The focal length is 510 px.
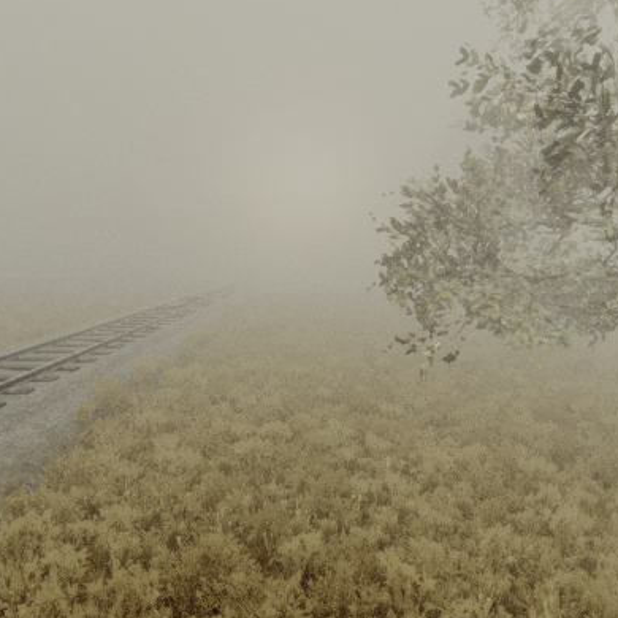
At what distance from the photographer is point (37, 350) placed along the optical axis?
1512 cm

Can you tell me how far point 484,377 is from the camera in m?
14.5

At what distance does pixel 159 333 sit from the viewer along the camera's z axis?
19.5 meters

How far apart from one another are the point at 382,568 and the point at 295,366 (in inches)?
367

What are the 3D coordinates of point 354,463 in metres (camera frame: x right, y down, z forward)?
(0.83, 2.74, 8.85)

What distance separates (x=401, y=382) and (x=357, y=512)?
740 cm

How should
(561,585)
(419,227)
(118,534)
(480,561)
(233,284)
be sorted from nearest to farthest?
(561,585), (480,561), (118,534), (419,227), (233,284)

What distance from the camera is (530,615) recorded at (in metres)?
4.62

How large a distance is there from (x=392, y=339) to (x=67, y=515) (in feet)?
53.0

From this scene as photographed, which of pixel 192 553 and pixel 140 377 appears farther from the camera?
pixel 140 377

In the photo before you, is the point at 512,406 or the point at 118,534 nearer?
the point at 118,534

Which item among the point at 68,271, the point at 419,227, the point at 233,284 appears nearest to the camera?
the point at 419,227

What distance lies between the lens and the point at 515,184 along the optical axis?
38.8 feet

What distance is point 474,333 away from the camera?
23.0 metres

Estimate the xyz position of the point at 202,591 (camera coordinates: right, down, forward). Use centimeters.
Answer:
(-105, 285, 514)

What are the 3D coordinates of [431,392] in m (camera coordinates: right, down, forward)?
(3.32, 2.24, 13.27)

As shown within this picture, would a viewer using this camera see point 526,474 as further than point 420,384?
No

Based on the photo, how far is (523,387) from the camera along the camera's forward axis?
570 inches

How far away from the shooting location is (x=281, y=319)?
26.7 m

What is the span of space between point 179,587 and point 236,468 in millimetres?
3419

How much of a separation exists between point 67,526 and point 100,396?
476 centimetres
